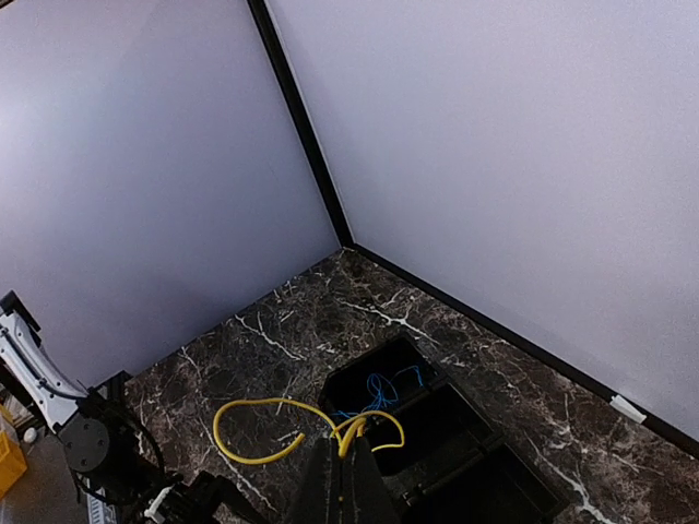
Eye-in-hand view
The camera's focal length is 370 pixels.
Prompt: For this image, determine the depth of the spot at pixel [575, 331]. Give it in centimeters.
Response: Roughly 47.8cm

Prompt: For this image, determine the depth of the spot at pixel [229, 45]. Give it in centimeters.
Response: Roughly 74.5cm

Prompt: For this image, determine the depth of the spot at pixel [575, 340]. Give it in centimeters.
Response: Roughly 48.6cm

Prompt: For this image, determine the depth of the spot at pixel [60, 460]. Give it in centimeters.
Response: Roughly 63.0cm

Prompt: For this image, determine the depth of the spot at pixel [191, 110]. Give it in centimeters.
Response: Roughly 75.9cm

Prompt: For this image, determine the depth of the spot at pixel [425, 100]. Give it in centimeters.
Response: Roughly 51.5cm

